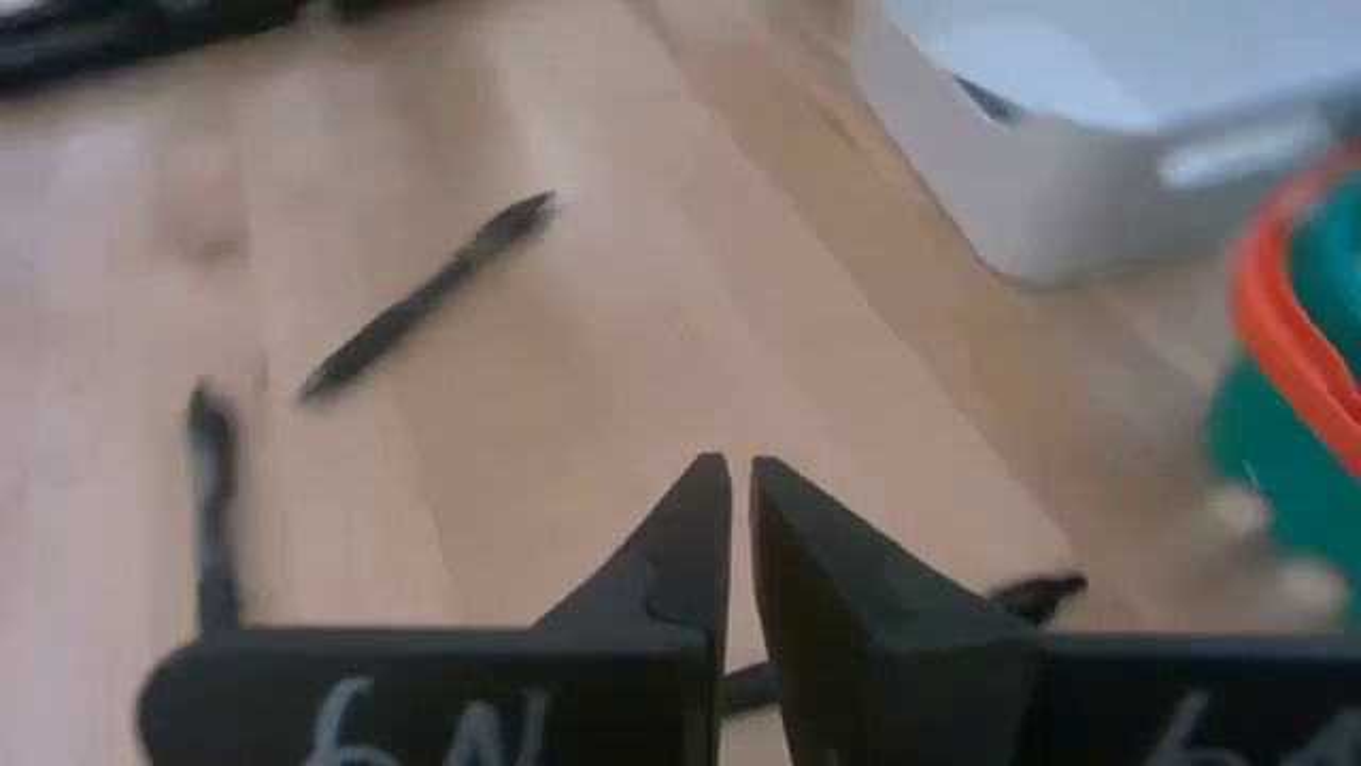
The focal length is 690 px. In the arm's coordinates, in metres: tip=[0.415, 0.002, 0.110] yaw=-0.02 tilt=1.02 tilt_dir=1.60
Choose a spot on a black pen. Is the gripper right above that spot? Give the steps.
Black pen: pixel (517, 220)
Going straight down, the gripper lands at: (747, 683)
Gap right in the image ≈ -0.093 m
Gap up in the image ≈ 0.195 m
Image right, in the arm's axes = (cos(yaw), sin(yaw)) = (cos(-0.02), sin(-0.02)) = (1.000, -0.020)
Image up, in the arm's axes = (-sin(yaw), cos(yaw)) = (0.020, 1.000)
Move = gap right × image right + gap up × image up = -0.093 × (1.000, -0.020) + 0.195 × (0.020, 1.000) = (-0.089, 0.197) m
New position = tip + move = (0.415, 0.002) + (-0.089, 0.197) = (0.326, 0.199) m
Distance to move = √((-0.089)² + 0.197²) = 0.216 m
Lined up (within 0.02 m)? 0.216 ≥ 0.02, so no
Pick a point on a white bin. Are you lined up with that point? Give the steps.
White bin: pixel (1094, 98)
Going straight down, the gripper lands at: (747, 683)
Gap right in the image ≈ 0.183 m
Gap up in the image ≈ 0.263 m
Image right, in the arm's axes = (cos(yaw), sin(yaw)) = (cos(-0.02), sin(-0.02)) = (1.000, -0.020)
Image up, in the arm's axes = (-sin(yaw), cos(yaw)) = (0.020, 1.000)
Move = gap right × image right + gap up × image up = 0.183 × (1.000, -0.020) + 0.263 × (0.020, 1.000) = (0.188, 0.259) m
New position = tip + move = (0.415, 0.002) + (0.188, 0.259) = (0.603, 0.261) m
Distance to move = √(0.188² + 0.259²) = 0.320 m
Lined up (within 0.02 m)? 0.320 ≥ 0.02, so no
